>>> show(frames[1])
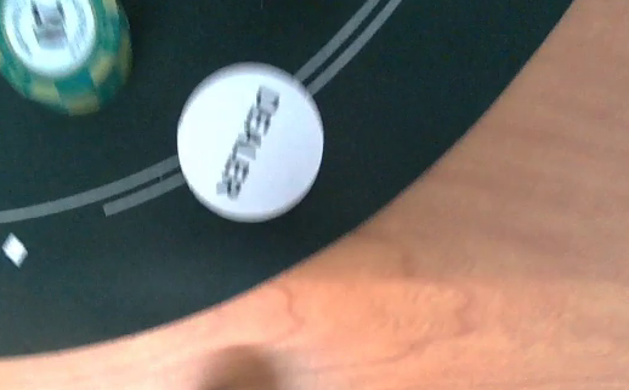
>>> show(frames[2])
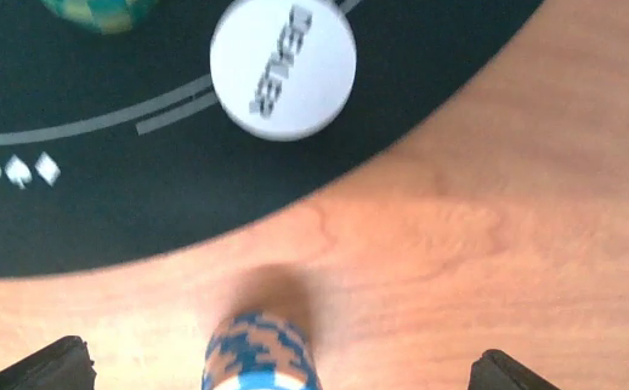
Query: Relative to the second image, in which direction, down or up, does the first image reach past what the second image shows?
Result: up
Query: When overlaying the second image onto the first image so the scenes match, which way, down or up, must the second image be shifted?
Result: down
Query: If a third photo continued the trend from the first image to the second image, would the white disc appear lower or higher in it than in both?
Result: higher
